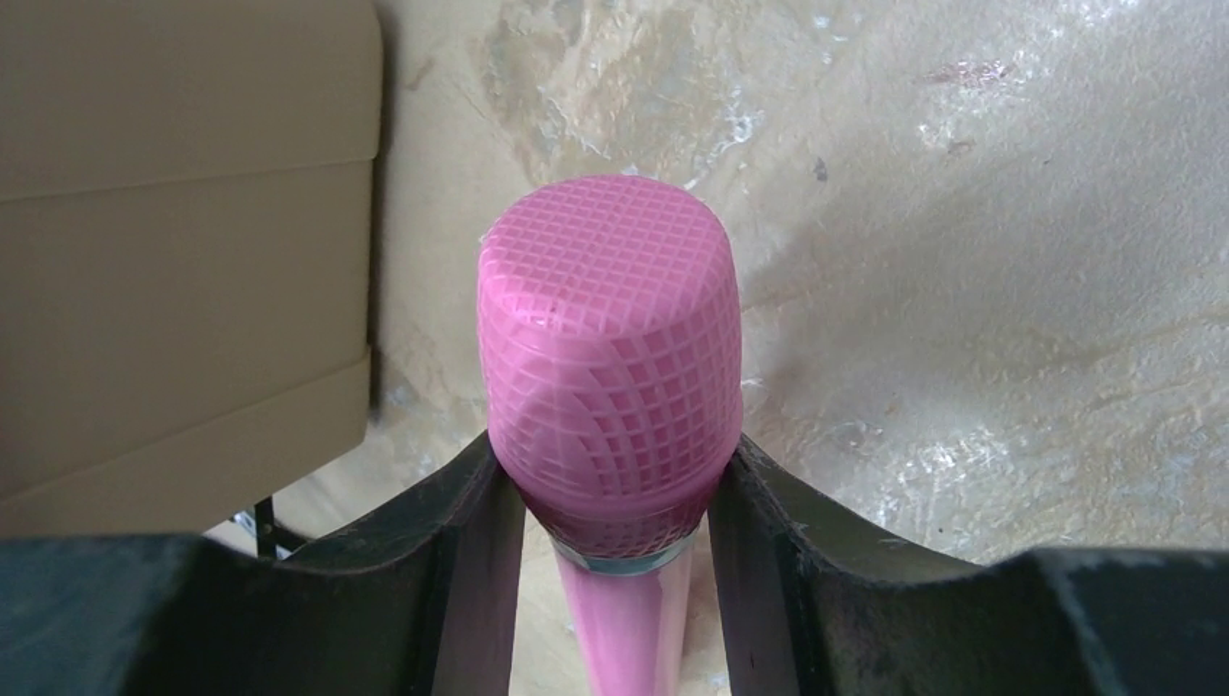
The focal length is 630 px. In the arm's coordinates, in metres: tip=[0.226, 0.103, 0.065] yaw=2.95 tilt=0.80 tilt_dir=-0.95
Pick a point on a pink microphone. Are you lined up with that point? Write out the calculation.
Pink microphone: at (607, 286)
Spot straight below the gripper: (731, 399)
Gap right in the image ~ 0.026 m (measured in the arm's xy plane; from this camera angle, the point appears left of the landing spot)
Gap up in the image ~ 0.051 m
Image right, in the arm's axes = (cos(yaw), sin(yaw)) = (cos(2.95), sin(2.95)) = (-0.982, 0.190)
Image up, in the arm's axes = (-sin(yaw), cos(yaw)) = (-0.190, -0.982)
Move = gap right * image right + gap up * image up = 0.026 * (-0.982, 0.190) + 0.051 * (-0.190, -0.982) = (-0.035, -0.045) m
New position = tip + move = (0.226, 0.103) + (-0.035, -0.045) = (0.191, 0.058) m
Length of the move = sqrt((-0.035)**2 + (-0.045)**2) = 0.057 m
Lined up (within 0.02 m)? 0.057 >= 0.02, so no
